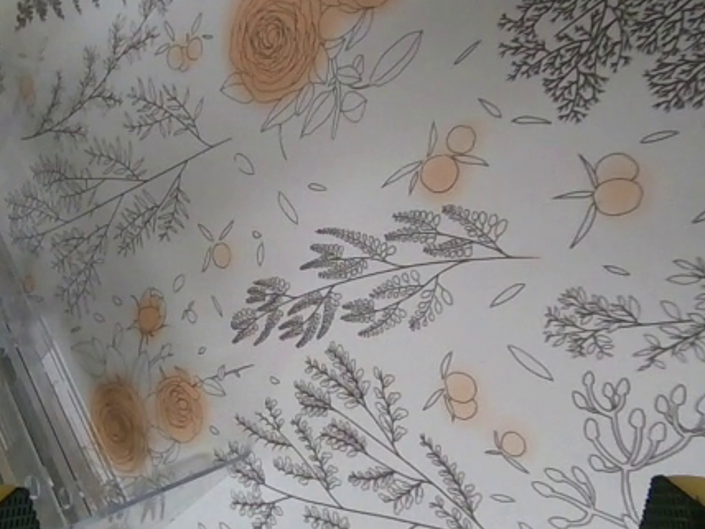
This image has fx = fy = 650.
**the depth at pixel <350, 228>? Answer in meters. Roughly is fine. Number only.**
0.20

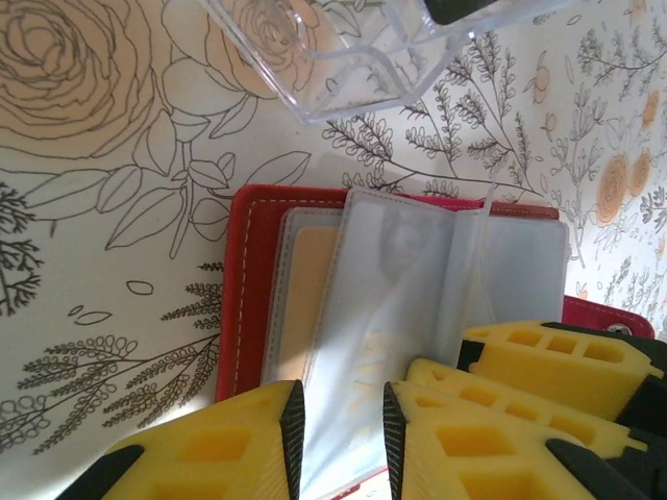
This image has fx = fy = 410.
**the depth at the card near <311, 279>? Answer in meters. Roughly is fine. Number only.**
0.10

